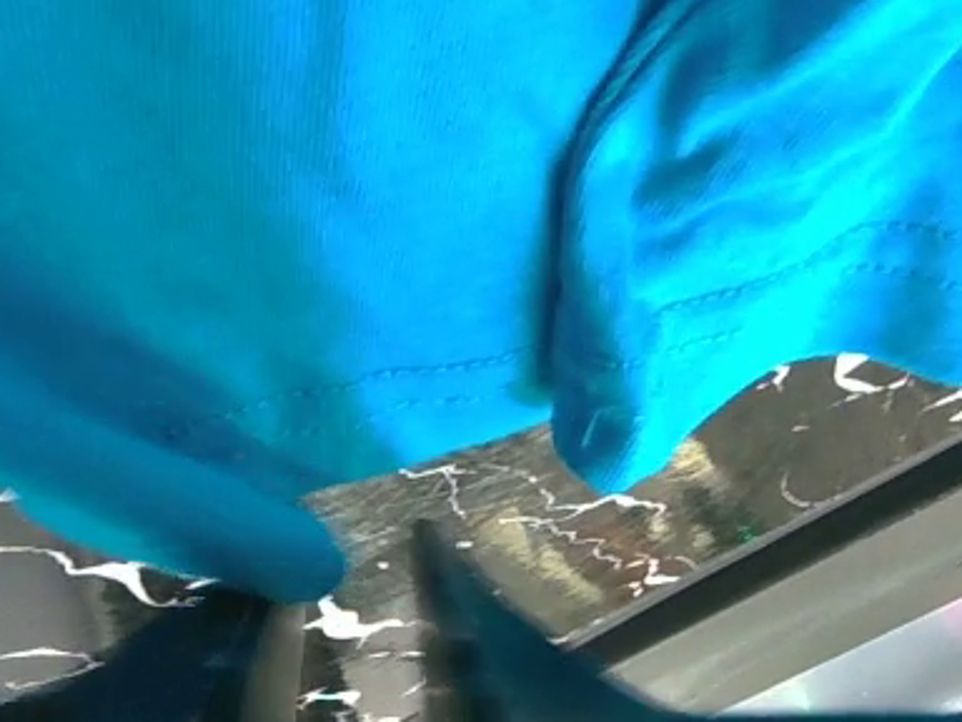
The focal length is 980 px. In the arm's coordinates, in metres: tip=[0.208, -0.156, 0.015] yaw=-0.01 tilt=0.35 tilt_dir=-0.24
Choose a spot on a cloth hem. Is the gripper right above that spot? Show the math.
Cloth hem: pixel (291, 427)
Going straight down, the gripper lands at: (344, 503)
Offset right in the image ≈ -0.008 m
Offset up in the image ≈ 0.036 m
Image right, in the arm's axes = (cos(yaw), sin(yaw)) = (cos(-0.01), sin(-0.01)) = (1.000, -0.010)
Image up, in the arm's axes = (-sin(yaw), cos(yaw)) = (0.010, 1.000)
Move = offset right × image right + offset up × image up = -0.008 × (1.000, -0.010) + 0.036 × (0.010, 1.000) = (-0.008, 0.036) m
New position = tip + move = (0.208, -0.156) + (-0.008, 0.036) = (0.200, -0.120) m
Length of the move = √((-0.008)² + 0.036²) = 0.037 m
Lined up (within 0.02 m)? 0.037 ≥ 0.02, so no
